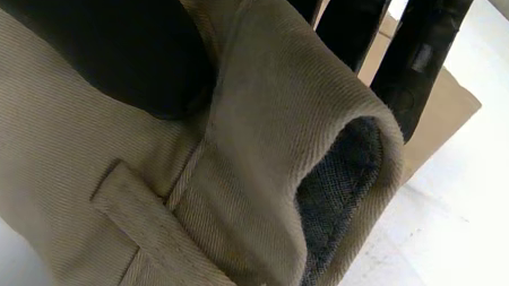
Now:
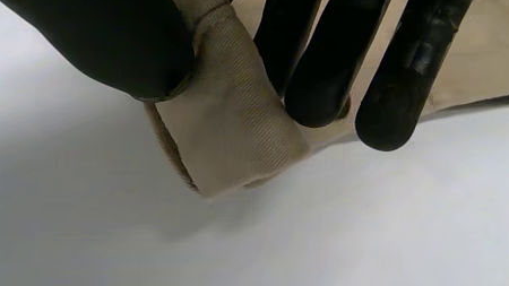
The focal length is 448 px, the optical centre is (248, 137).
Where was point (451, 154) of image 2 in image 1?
[457, 201]
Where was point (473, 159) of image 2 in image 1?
[477, 202]
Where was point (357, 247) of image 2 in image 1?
out of view
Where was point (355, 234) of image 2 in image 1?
out of view
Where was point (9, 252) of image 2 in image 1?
out of view
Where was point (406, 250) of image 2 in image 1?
out of view
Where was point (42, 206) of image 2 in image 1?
out of view
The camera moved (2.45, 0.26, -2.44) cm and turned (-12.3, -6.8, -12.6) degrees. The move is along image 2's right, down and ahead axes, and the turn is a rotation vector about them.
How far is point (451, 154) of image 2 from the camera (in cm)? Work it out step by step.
Match in image 1: (457, 201)
Lens distortion: small
With the camera's turn undone = (457, 201) rotated by (12.3, 6.8, 12.6) degrees = (511, 158)
Shift in x = 511 - 451 = 60 px
Pixels from centre = 511 - 248 = 263 px
Depth = (focal length * move right - pixels from centre * move ahead) / shift = (448 * 2.45 - 263 * (-2.44)) / 60 = (1097.6 - (-641.72)) / 60 = 1739.32 / 60 = 29.0 cm
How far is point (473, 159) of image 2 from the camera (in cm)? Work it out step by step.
Match in image 1: (477, 202)
Lens distortion: small
With the camera's turn undone = (477, 202) rotated by (12.3, 6.8, 12.6) degrees = (532, 164)
Shift in x = 532 - 473 = 59 px
Pixels from centre = 532 - 248 = 284 px
Depth = (focal length * move right - pixels from centre * move ahead) / shift = (448 * 2.45 - 284 * (-2.44)) / 59 = (1097.6 - (-692.96)) / 59 = 1790.56 / 59 = 30.3 cm
